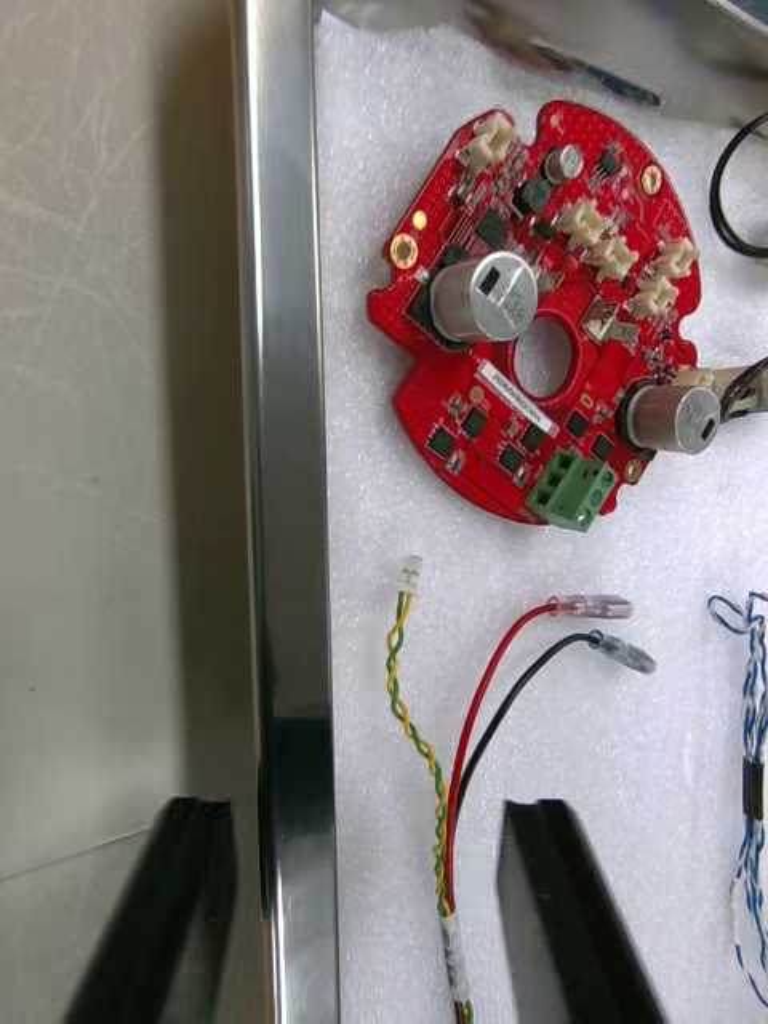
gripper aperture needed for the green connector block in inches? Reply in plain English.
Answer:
Looks like 0.6 inches.
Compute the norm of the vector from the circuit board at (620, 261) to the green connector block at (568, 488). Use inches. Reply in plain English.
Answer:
Looks like 2.0 inches.
